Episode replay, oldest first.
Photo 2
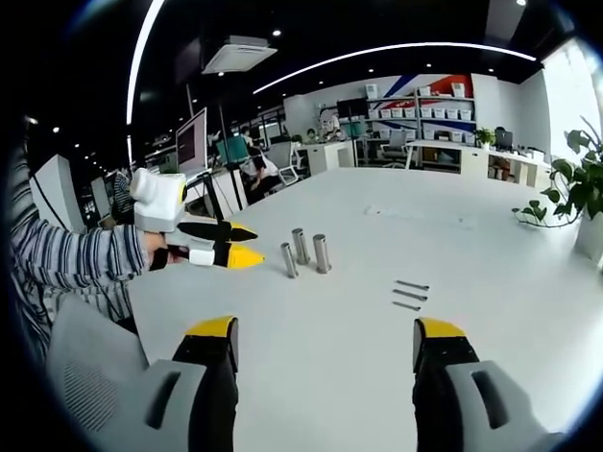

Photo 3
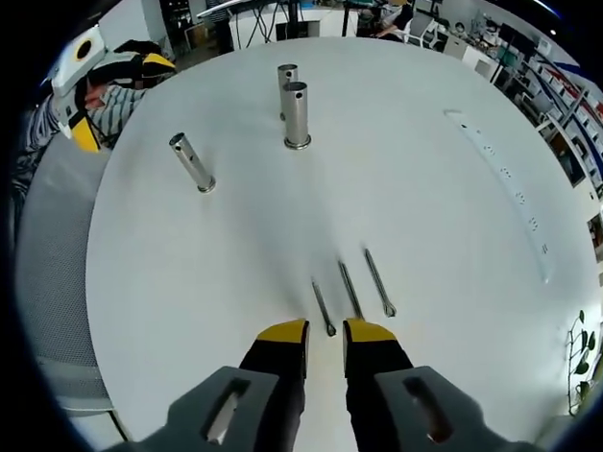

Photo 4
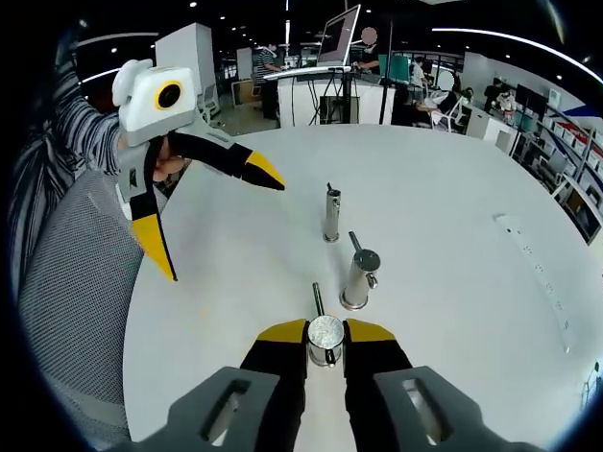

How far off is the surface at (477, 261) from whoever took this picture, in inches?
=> 7.3
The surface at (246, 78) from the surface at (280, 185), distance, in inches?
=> 190.2
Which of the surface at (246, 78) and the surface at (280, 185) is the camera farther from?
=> surface at (246, 78)
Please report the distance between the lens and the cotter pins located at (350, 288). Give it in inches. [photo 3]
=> 5.2
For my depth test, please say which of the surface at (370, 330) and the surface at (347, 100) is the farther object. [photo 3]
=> surface at (347, 100)
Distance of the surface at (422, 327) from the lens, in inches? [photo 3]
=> 4.5
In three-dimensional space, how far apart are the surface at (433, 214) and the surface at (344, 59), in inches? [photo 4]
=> 20.4
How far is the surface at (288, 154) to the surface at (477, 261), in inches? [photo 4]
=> 14.9
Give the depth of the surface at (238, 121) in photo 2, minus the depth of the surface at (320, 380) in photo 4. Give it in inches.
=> 67.6
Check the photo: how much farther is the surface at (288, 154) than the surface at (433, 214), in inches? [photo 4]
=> 5.7
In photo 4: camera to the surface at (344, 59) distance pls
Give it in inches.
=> 17.4
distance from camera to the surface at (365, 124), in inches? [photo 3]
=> 7.9
